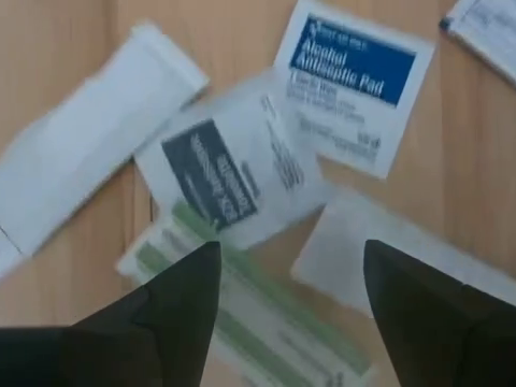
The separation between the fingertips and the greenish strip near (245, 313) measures 29 millimetres.
